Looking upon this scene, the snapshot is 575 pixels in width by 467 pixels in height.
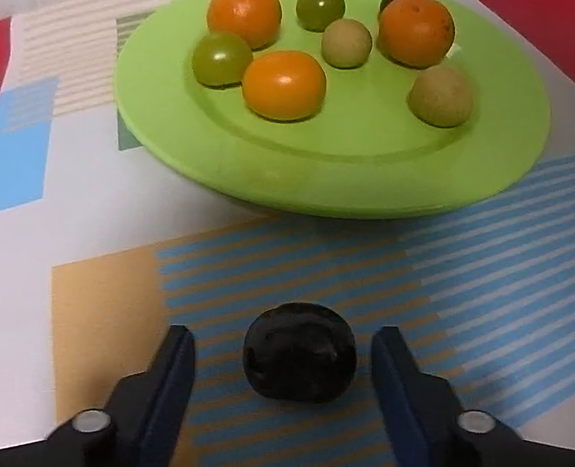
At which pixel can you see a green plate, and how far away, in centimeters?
(500,158), 16.5 centimeters

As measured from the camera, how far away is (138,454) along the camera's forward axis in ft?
0.23

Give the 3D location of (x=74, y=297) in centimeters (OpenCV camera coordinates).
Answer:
(-7.4, 2.3, 14.2)

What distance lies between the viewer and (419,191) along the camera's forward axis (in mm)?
154

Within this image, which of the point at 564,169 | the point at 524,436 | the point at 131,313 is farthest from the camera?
the point at 564,169

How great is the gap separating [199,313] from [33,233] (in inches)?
3.10

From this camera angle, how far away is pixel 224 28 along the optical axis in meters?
0.21

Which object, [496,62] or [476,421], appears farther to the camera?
[496,62]

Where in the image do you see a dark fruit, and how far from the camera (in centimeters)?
(299,361), 11.0 centimeters

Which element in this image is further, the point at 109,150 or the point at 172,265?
the point at 109,150

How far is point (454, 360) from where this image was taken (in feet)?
0.43

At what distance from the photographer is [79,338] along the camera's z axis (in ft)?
0.44

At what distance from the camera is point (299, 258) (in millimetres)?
154

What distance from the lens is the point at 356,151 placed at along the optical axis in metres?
0.18

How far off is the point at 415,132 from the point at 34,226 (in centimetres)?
16.6

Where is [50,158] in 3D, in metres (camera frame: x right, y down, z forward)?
(-0.109, -0.034, 0.184)

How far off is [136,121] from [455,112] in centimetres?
13.4

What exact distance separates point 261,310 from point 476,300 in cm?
7.4

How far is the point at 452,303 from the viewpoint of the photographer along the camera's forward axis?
144 mm
